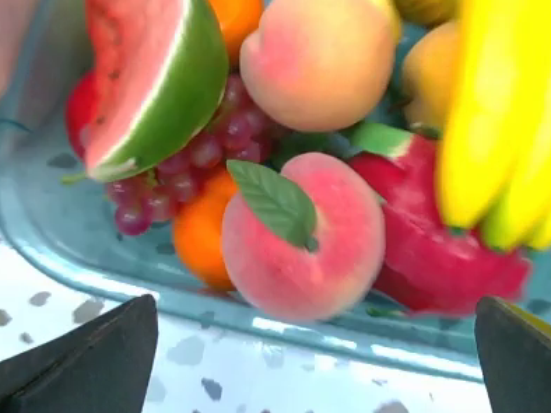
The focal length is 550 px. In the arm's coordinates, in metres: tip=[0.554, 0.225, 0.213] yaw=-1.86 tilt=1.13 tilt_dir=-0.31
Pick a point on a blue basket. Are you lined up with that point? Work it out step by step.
Blue basket: at (23, 186)
Going straight down, the gripper lands at: (303, 353)
Offset right in the image ≈ -0.144 m
Offset up in the image ≈ 0.078 m
Image right, in the arm's axes = (cos(yaw), sin(yaw)) = (cos(-1.86), sin(-1.86)) = (-0.285, -0.958)
Image up, in the arm's axes = (-sin(yaw), cos(yaw)) = (0.958, -0.285)
Move = offset right · image right + offset up · image up = -0.144 · (-0.285, -0.958) + 0.078 · (0.958, -0.285) = (0.116, 0.116) m
New position = tip + move = (0.554, 0.225) + (0.116, 0.116) = (0.670, 0.341) m
Distance to move = √(0.116² + 0.116²) = 0.164 m
Lined up (within 0.02 m)? 0.164 ≥ 0.02, so no
